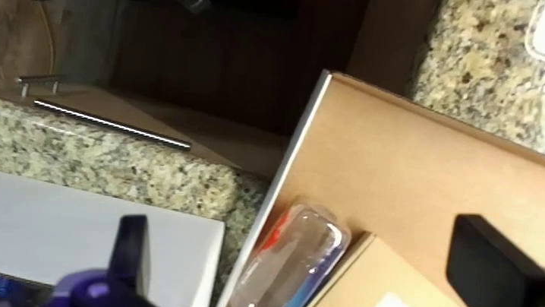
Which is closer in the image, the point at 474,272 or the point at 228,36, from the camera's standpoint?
the point at 474,272

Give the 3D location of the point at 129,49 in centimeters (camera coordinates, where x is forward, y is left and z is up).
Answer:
(137.8, 36.0, 26.1)

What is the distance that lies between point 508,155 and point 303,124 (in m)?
0.203

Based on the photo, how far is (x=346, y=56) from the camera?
1342mm

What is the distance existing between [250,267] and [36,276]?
264 mm

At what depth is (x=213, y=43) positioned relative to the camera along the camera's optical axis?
4.494 feet

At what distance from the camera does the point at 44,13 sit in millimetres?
1373

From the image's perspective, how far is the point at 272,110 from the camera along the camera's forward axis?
137.5 cm

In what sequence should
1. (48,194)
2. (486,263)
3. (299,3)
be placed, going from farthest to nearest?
1. (299,3)
2. (48,194)
3. (486,263)

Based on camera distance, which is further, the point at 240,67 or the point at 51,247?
the point at 240,67

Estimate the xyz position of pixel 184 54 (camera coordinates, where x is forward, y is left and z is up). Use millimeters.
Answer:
(1375, 219, 245)

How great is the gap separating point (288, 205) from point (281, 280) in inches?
3.04

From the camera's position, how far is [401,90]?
24.14 inches

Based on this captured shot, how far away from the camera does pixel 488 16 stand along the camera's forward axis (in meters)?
0.565

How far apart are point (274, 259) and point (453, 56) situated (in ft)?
0.865

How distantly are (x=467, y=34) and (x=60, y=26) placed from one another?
3.624 ft

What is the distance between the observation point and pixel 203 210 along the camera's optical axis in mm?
592

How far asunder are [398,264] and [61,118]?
0.387m

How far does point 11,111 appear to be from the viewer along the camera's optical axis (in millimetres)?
585

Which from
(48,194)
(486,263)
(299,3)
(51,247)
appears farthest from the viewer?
(299,3)

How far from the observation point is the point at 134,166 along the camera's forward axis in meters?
0.591

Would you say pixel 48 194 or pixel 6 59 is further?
pixel 6 59

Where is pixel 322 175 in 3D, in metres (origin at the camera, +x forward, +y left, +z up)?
(0.585, -0.050, -0.023)
